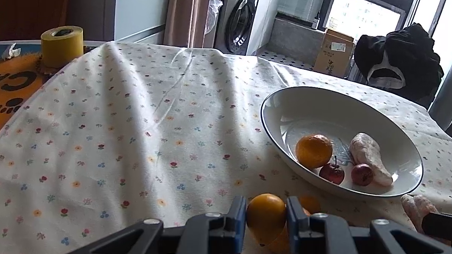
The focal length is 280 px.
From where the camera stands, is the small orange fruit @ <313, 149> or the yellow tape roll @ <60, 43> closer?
the small orange fruit
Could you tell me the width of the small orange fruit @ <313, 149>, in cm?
3.9 cm
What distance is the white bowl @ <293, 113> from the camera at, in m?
0.358 m
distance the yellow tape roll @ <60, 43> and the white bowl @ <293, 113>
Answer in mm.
383 mm
